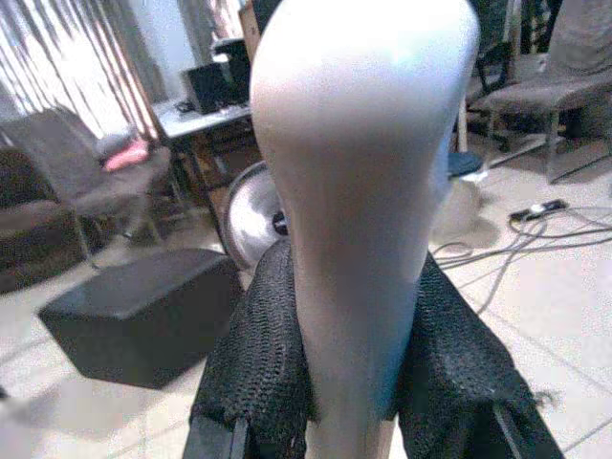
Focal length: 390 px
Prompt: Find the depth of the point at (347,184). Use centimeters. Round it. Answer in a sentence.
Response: Measured from the camera, the point at (347,184) is 6 cm away.

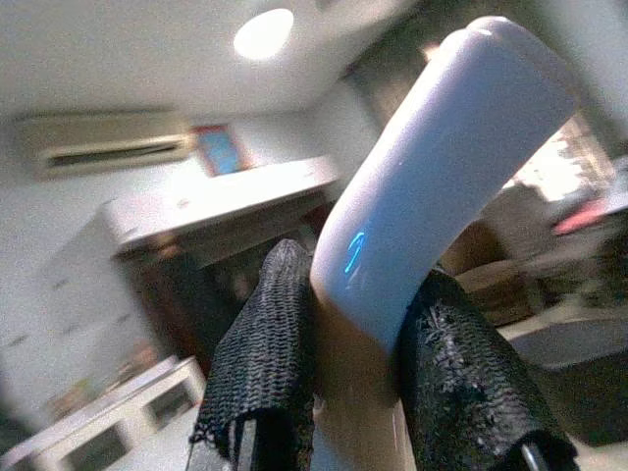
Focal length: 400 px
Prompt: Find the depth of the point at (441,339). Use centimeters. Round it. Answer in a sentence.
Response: Measured from the camera, the point at (441,339) is 6 cm away.

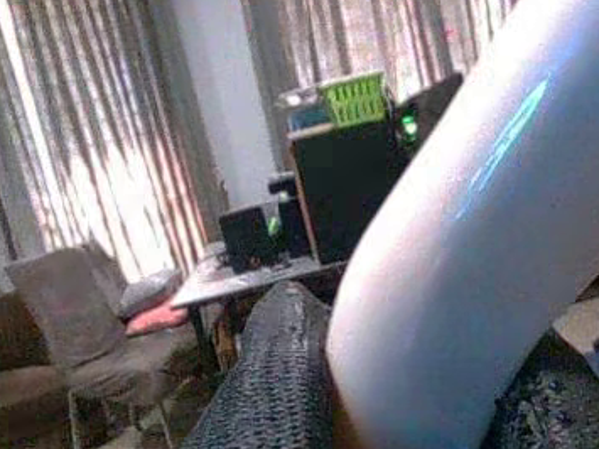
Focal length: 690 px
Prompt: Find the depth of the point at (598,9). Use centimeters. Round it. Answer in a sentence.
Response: Measured from the camera, the point at (598,9) is 7 cm away.

